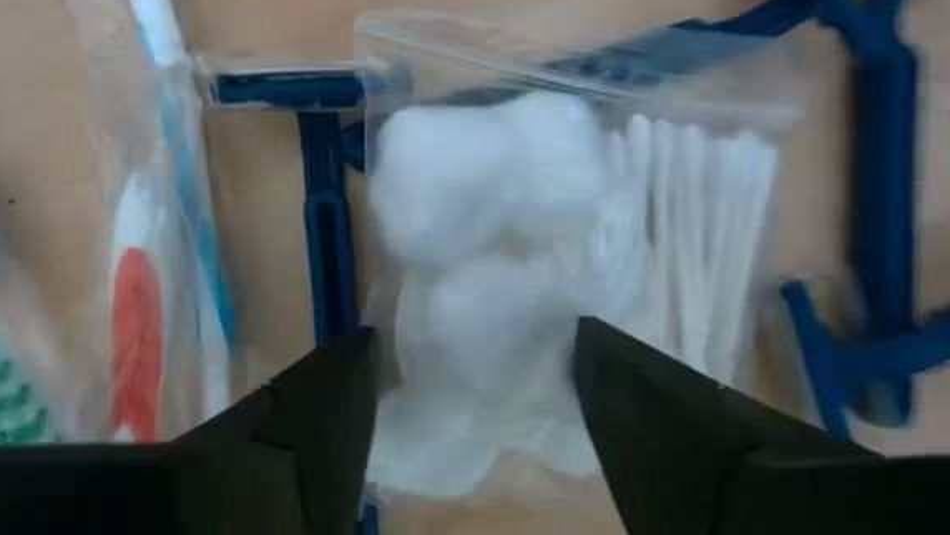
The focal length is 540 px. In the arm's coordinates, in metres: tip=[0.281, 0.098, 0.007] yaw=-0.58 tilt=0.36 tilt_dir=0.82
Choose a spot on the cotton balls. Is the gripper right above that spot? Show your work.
Cotton balls: pixel (470, 269)
Where the gripper would land: (474, 334)
Offset right in the image ~ -0.002 m
Offset up in the image ~ 0.013 m
Image right, in the arm's axes = (cos(yaw), sin(yaw)) = (cos(-0.58), sin(-0.58)) = (0.836, -0.548)
Image up, in the arm's axes = (-sin(yaw), cos(yaw)) = (0.548, 0.836)
Move = offset right * image right + offset up * image up = -0.002 * (0.836, -0.548) + 0.013 * (0.548, 0.836) = (0.005, 0.012) m
Goal = tip + move = (0.281, 0.098) + (0.005, 0.012) = (0.286, 0.110) m
Distance to move = sqrt(0.005**2 + 0.012**2) = 0.013 m
Lined up (within 0.02 m)? 0.013 < 0.02, so yes
